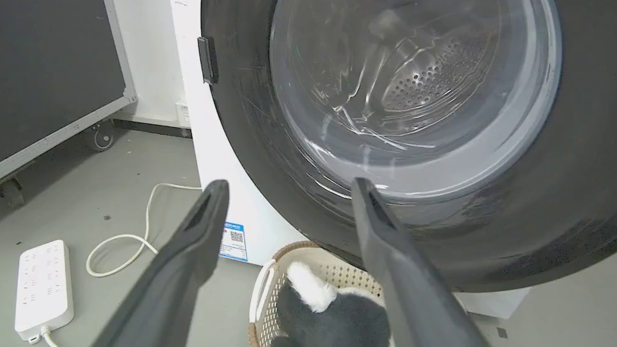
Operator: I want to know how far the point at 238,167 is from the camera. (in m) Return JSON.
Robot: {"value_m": 0.529}
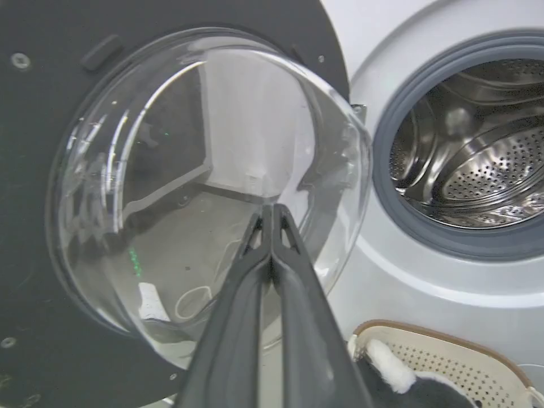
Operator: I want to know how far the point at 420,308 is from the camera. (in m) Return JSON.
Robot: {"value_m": 0.507}
